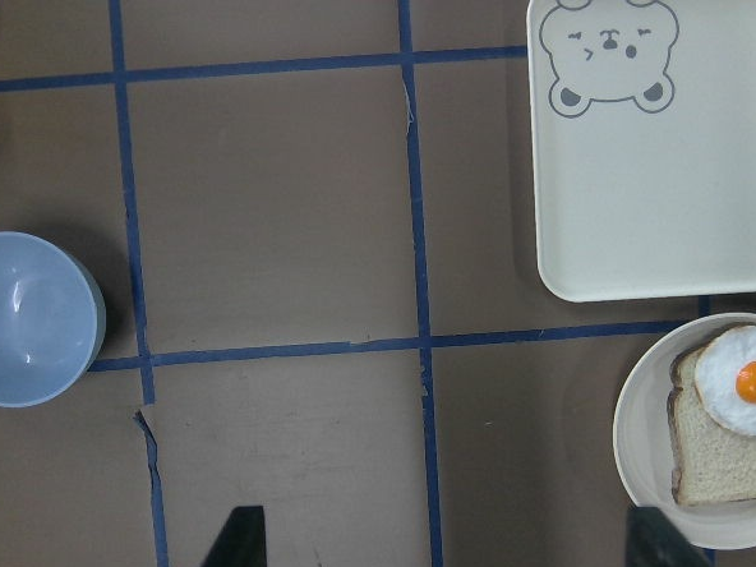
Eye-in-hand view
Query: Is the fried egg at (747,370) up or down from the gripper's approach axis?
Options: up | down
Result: down
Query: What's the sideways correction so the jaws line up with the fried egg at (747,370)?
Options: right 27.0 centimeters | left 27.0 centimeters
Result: right 27.0 centimeters
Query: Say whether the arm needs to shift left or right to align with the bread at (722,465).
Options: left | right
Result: right
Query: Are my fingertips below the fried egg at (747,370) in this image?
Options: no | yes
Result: yes
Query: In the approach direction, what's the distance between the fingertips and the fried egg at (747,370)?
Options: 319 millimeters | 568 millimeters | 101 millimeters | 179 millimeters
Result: 319 millimeters
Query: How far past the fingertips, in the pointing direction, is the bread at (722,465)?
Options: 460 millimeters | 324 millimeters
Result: 324 millimeters
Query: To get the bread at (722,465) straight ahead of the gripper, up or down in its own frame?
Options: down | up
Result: down
